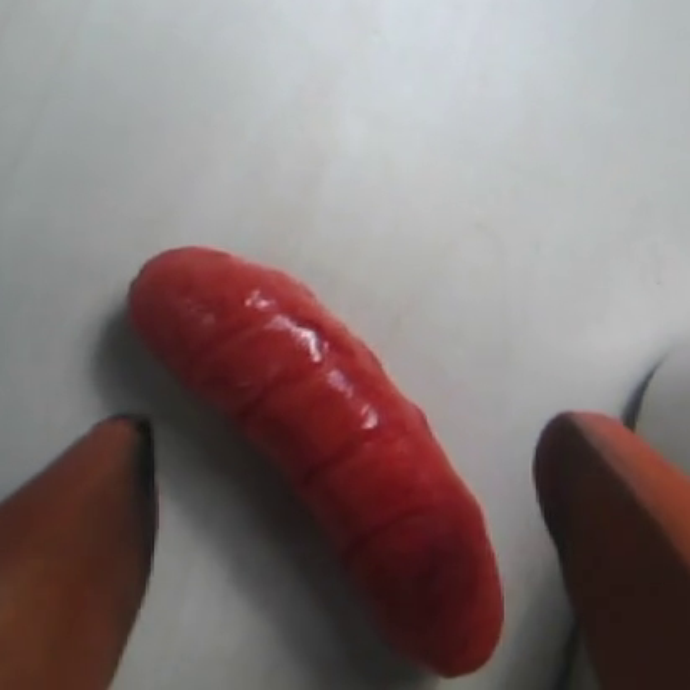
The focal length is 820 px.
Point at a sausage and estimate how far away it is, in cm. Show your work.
Position in the image: (240, 330)
Edge pixels: (180, 250), (497, 639)
Span in the image = √((497 - 180)² + (639 - 250)²) = 502 px
Real span ≈ 9.0 cm
Distance = focal length × real span / span in the image = 820 × 9.0 / 502 = 14.7 cm
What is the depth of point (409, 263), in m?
0.178
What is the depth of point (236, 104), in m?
0.170
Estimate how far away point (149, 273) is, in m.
0.147
